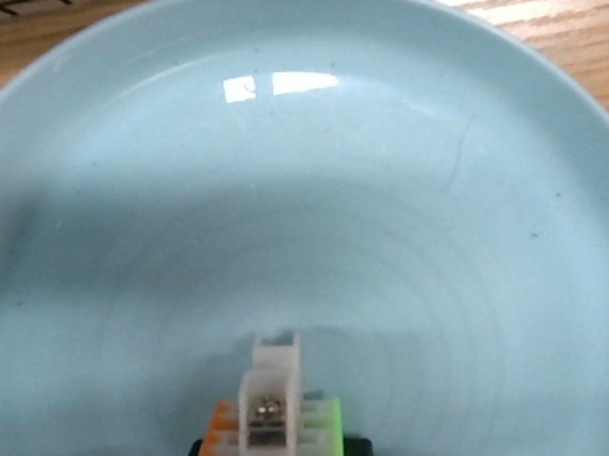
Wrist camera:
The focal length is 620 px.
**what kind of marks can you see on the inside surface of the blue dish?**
it has faint curved rings, plus a few small dark specks and light scratches.

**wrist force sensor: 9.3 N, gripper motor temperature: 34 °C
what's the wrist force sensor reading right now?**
9.3 N

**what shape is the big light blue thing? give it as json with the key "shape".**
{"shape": "round"}

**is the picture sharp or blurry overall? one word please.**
blurry

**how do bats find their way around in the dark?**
most bats use echolocation, making high-pitched sounds and listening for the echoes.

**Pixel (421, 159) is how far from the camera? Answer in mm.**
147 millimeters.

